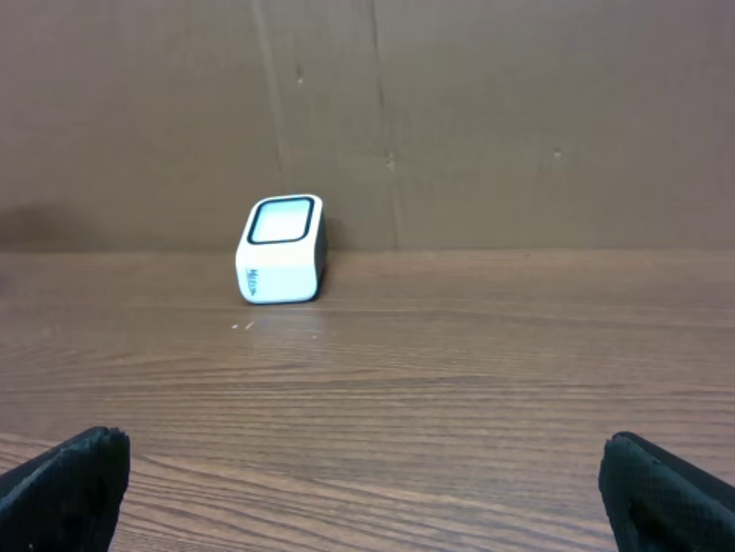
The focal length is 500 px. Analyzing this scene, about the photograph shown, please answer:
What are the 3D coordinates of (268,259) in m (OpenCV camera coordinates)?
(-0.106, -0.017, 0.533)

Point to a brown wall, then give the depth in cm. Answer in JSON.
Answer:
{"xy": [571, 123], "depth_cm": 52.9}

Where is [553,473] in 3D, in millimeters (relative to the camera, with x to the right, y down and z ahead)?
(115, 122, 307)

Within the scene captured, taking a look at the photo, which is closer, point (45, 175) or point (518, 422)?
point (518, 422)

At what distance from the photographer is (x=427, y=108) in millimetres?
565

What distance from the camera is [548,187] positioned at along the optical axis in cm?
56.4

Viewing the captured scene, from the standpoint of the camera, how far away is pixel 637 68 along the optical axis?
490 mm

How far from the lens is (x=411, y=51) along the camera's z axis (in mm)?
544

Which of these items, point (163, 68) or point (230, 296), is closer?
point (230, 296)

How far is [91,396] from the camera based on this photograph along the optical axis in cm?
44.1

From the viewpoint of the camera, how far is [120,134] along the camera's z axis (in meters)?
0.707

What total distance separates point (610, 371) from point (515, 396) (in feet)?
0.263

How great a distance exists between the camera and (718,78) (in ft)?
1.560

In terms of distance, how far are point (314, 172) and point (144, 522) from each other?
0.442 metres

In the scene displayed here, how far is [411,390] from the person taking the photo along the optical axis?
395 mm

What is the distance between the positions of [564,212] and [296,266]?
312mm

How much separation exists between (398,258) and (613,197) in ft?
0.834

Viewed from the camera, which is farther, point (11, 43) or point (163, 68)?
point (11, 43)
